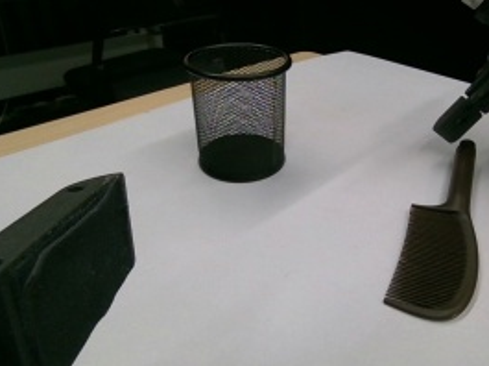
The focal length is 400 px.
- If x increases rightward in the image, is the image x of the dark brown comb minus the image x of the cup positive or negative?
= positive
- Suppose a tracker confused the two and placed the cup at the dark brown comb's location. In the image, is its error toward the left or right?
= right
